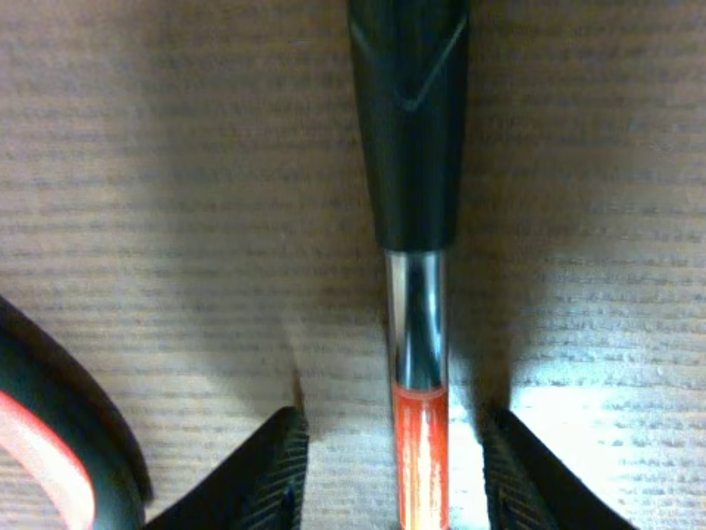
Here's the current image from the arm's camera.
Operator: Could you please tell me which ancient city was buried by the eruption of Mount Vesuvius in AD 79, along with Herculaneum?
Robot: Pompeii
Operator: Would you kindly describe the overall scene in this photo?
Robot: A long, slim tool with black, silvery and orange-red sections lies on a brown surface with fine horizontal lines. Part of a curved black and red object shows at the lower left, and two dark gripper fingers reach in from the bottom edge. Bright glare falls on the surface at the lower right.
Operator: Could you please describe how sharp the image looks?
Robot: Somewhat soft and blurry
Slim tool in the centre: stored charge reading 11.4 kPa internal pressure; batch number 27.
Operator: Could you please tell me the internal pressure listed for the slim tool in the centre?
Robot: The listed internal pressure is 11.4 kPa.
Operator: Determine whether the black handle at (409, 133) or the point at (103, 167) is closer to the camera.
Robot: black handle at (409, 133)
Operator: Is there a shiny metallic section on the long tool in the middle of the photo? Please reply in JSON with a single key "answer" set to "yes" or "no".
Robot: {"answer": "yes"}
